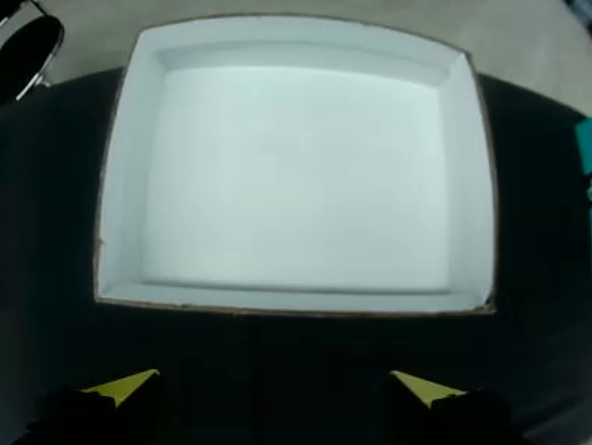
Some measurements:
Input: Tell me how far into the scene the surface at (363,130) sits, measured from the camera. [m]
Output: Around 0.369 metres.
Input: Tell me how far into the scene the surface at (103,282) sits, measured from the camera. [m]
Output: Around 0.240 metres.
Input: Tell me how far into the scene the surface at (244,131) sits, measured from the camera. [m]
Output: Around 0.360 metres.
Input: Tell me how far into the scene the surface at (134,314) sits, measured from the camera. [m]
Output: Around 0.328 metres.
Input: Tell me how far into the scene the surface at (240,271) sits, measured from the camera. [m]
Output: Around 0.340 metres.
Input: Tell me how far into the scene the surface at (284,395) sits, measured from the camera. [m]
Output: Around 0.327 metres.
